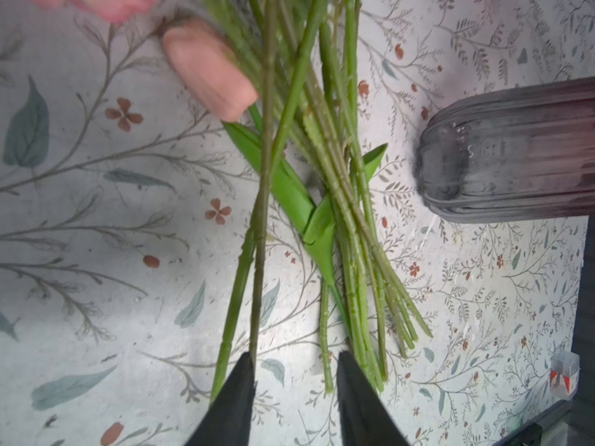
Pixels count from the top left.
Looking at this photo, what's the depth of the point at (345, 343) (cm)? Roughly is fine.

approximately 20 cm

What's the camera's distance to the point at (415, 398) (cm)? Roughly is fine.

approximately 26 cm

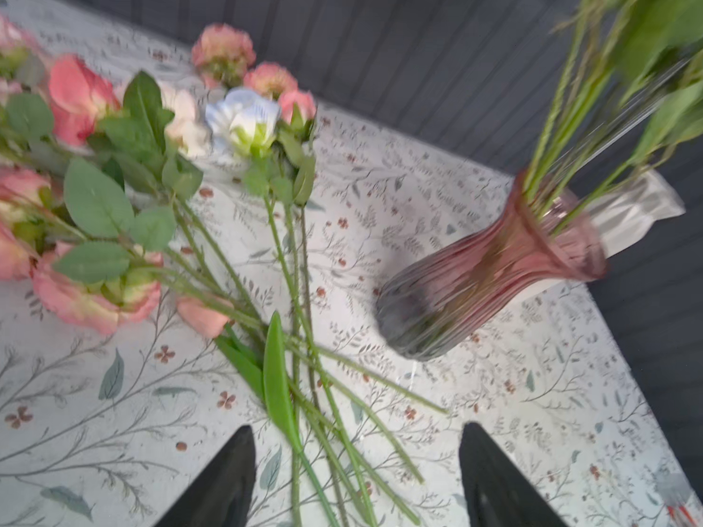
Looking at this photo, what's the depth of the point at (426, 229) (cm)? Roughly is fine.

approximately 52 cm

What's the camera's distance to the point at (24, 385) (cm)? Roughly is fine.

approximately 22 cm

